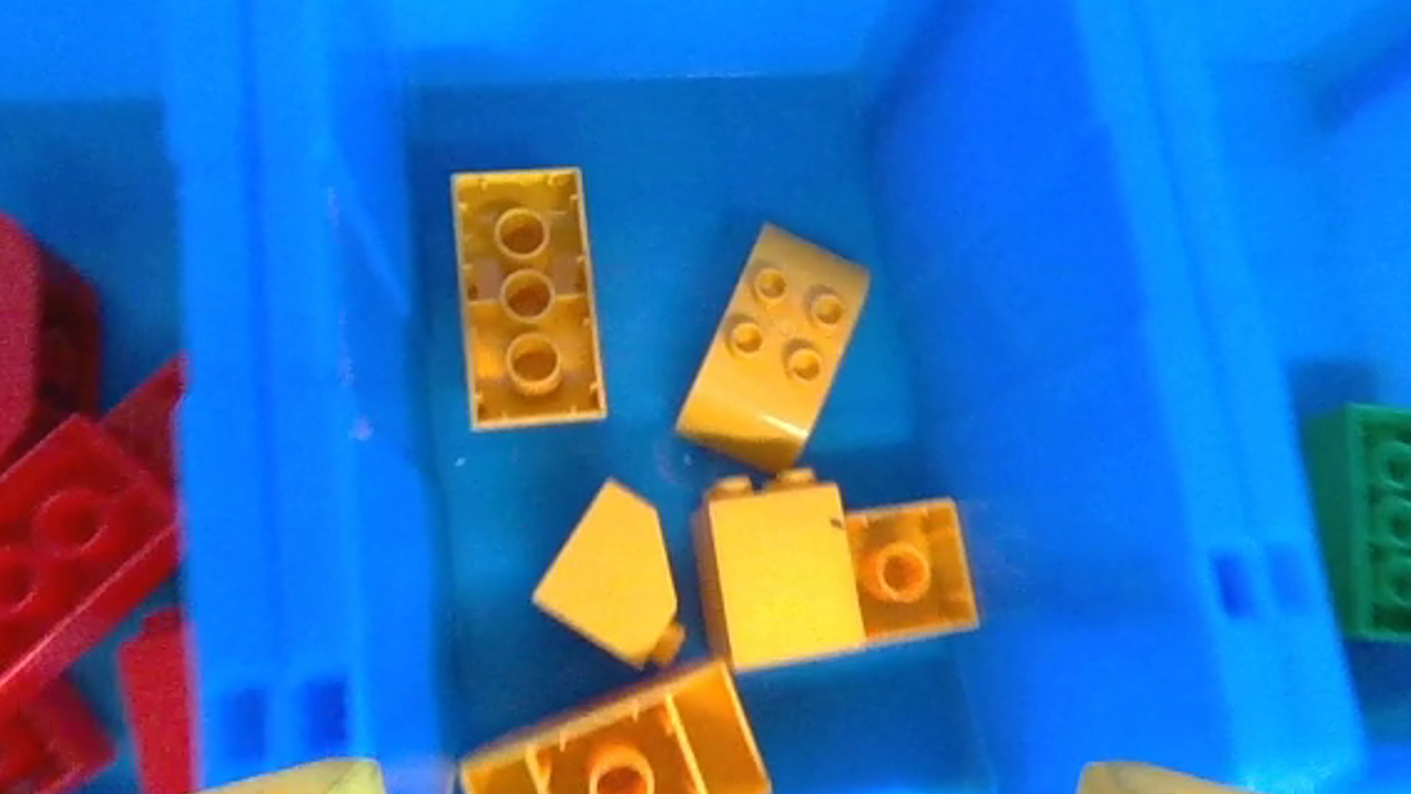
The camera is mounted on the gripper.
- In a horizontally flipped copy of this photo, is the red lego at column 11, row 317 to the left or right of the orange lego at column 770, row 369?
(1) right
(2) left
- 1
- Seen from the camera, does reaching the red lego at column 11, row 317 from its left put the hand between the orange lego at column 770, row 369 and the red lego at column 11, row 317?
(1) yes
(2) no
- 2
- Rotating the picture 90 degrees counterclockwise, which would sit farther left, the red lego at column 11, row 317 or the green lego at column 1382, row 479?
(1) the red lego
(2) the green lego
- 1
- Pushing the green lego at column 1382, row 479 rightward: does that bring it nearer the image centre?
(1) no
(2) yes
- 1
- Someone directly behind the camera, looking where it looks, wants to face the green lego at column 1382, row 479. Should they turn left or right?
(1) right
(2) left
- 1
